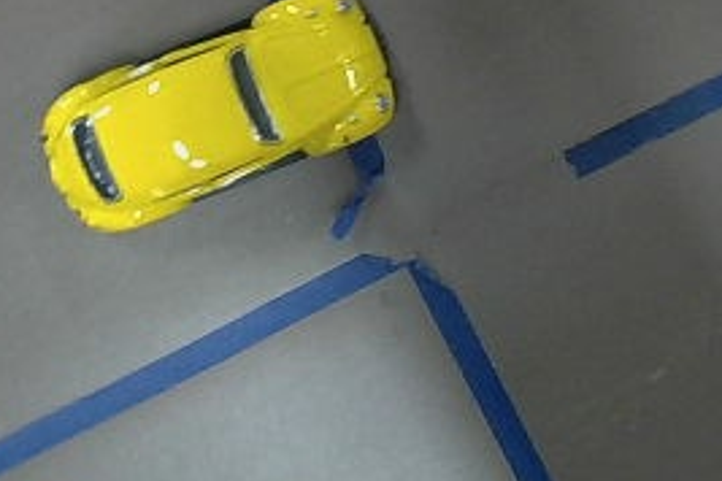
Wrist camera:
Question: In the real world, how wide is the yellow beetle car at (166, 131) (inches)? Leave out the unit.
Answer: 1.6

